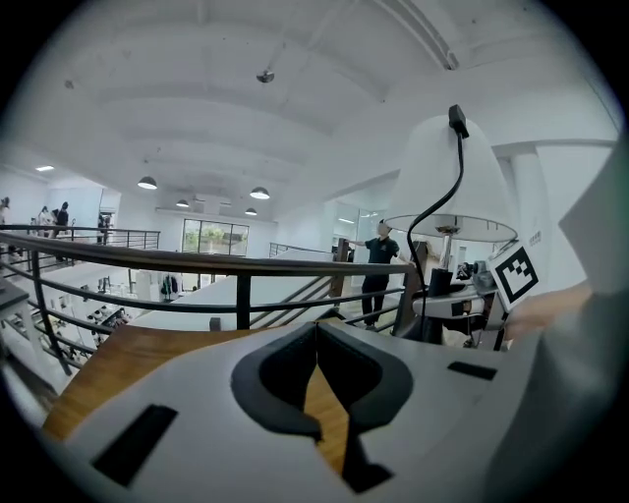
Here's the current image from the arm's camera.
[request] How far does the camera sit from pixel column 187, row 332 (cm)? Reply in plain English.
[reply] The z-distance from the camera to pixel column 187, row 332 is 41 cm.
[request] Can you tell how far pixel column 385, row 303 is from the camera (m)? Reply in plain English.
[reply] Measured from the camera, pixel column 385, row 303 is 3.05 m away.
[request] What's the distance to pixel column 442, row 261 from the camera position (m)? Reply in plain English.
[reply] The distance between the lens and pixel column 442, row 261 is 0.19 m.
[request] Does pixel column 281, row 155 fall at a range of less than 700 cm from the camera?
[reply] Yep.
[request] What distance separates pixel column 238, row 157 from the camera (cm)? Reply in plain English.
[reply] The estimated depth of pixel column 238, row 157 from the camera is 340 cm.
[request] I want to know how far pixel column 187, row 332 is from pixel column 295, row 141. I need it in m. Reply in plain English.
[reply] The segment joining pixel column 187, row 332 and pixel column 295, row 141 has a length of 3.81 m.
